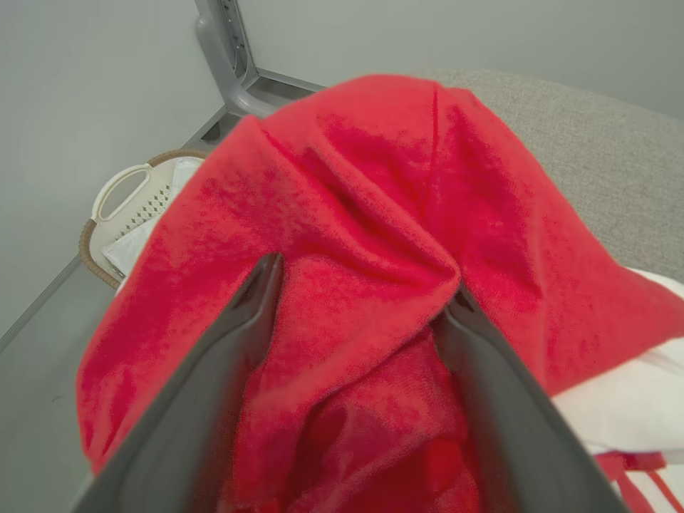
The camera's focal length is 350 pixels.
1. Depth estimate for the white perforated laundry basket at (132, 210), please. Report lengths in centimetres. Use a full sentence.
Along the camera's viewing axis, the white perforated laundry basket at (132, 210) is 54.2 cm out.
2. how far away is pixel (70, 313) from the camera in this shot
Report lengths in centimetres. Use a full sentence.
Measured from the camera, pixel (70, 313) is 57.8 cm away.
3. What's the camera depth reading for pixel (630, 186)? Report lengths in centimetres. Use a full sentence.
From the viewpoint of this photo, pixel (630, 186) is 22.5 cm away.
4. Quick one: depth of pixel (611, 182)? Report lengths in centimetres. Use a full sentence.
The range from the camera to pixel (611, 182) is 22.9 cm.
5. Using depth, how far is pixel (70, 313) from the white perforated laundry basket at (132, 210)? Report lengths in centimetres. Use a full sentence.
Taking depth into account, pixel (70, 313) and the white perforated laundry basket at (132, 210) are 21.5 cm apart.
